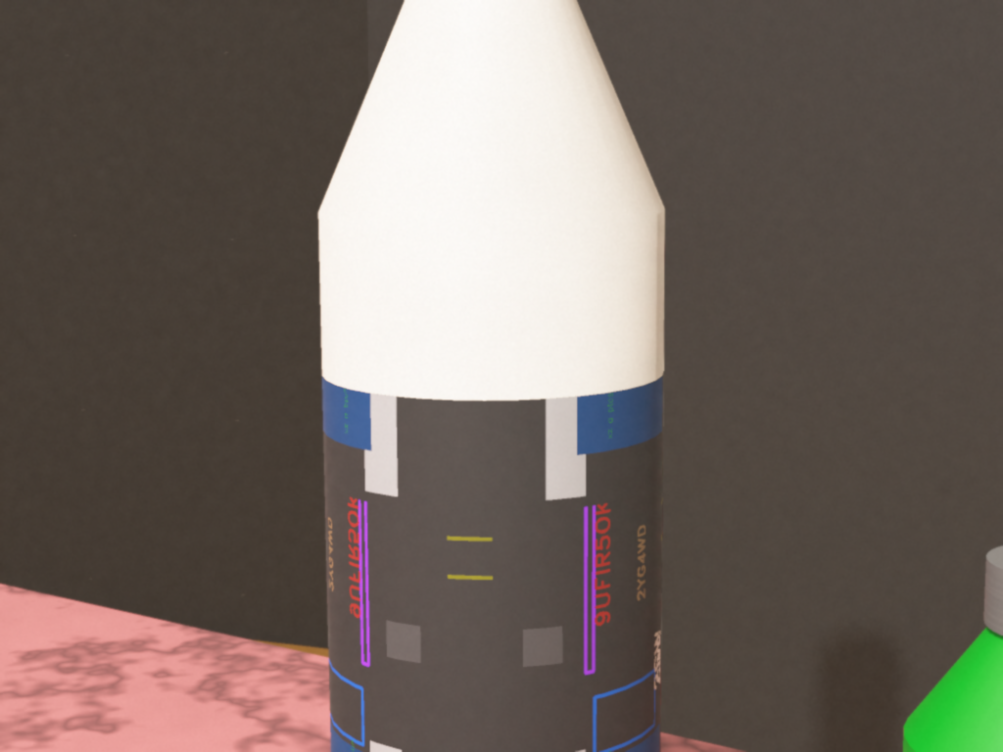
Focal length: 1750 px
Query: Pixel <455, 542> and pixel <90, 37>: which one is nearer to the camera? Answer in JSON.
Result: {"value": "pixel <455, 542>"}
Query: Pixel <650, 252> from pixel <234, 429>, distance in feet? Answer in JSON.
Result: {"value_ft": 9.4}
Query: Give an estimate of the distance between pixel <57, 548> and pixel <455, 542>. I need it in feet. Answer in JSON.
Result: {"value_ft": 10.3}
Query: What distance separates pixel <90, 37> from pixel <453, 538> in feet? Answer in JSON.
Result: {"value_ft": 9.7}
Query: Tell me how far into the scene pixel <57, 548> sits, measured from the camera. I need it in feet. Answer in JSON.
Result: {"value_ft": 11.0}
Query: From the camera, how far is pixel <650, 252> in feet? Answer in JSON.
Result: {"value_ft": 1.2}
